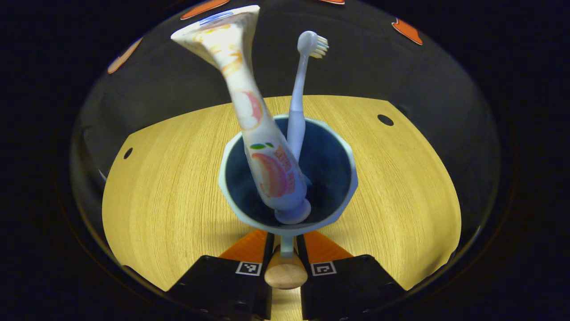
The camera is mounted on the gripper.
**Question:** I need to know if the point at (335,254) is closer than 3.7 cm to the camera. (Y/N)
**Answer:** N

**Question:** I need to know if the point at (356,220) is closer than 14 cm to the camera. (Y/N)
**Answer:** N

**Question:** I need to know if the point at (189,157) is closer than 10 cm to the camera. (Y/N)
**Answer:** N

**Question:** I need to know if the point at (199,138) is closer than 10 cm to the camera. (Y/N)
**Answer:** N

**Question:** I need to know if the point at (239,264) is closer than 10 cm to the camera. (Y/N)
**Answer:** Y

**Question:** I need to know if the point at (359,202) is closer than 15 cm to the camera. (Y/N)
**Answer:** N

